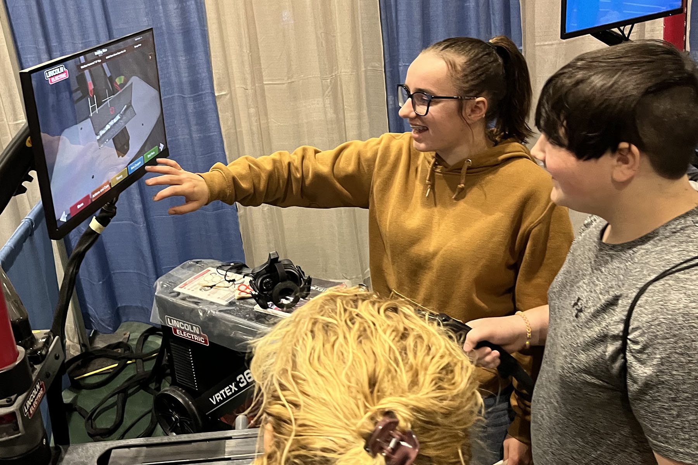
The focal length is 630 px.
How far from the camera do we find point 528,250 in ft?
4.03

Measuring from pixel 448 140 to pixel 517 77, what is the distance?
212 mm

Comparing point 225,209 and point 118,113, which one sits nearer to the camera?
point 118,113

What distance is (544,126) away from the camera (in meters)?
0.86

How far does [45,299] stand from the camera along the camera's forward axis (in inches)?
81.7

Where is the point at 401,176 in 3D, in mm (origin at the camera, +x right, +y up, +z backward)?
(117, 125, -1406)

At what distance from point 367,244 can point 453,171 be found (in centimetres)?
162

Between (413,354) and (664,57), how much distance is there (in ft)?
1.60

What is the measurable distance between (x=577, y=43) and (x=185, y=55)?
1.54m

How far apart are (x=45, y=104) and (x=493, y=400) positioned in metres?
1.08

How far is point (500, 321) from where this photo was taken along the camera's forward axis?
3.82 ft

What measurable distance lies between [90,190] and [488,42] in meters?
0.93

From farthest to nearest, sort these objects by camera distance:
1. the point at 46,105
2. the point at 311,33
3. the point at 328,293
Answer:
1. the point at 311,33
2. the point at 46,105
3. the point at 328,293

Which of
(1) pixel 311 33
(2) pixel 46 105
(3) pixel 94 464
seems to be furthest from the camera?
(1) pixel 311 33

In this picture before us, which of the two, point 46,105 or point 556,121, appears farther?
point 46,105

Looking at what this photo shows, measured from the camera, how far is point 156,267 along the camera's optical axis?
284 cm

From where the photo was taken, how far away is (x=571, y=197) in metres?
0.87

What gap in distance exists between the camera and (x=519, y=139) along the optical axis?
4.47 ft

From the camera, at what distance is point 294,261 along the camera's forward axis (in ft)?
9.70

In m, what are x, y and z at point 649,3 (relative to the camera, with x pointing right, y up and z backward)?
(0.82, 0.62, -1.70)

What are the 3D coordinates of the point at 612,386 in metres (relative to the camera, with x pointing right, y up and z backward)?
(0.35, -0.21, -0.84)

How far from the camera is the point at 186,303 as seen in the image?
204 centimetres
